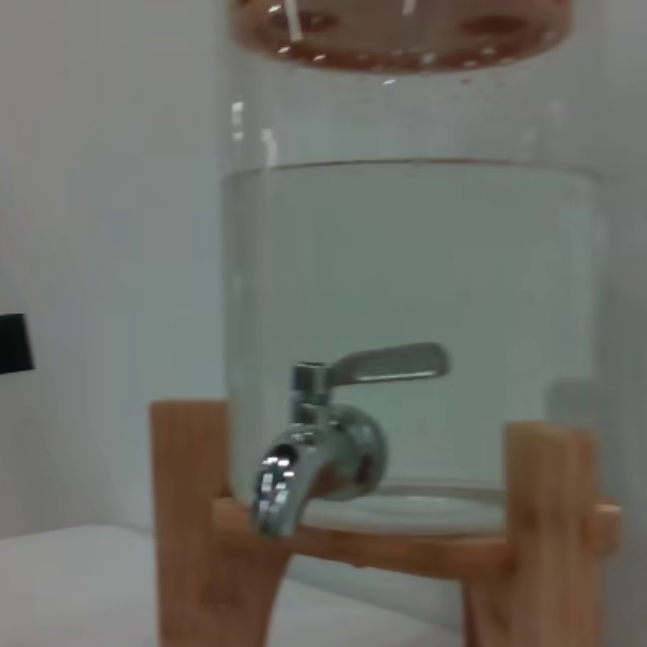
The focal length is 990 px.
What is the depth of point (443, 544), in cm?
33.3
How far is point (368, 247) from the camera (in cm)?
33.6
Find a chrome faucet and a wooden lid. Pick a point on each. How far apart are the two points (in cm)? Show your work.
Chrome faucet: pixel (329, 456), depth ≈ 32.1 cm
Wooden lid: pixel (370, 36), depth ≈ 33.4 cm
Difference in the image plane ≈ 14.1 cm
Depth difference = 33.4 - 32.1 = 1.3 cm
Straight-line distance = √(difference in the image plane² + depth difference²) = √(14.1² + 1.3²) = 14.2 cm
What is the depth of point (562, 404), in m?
0.35
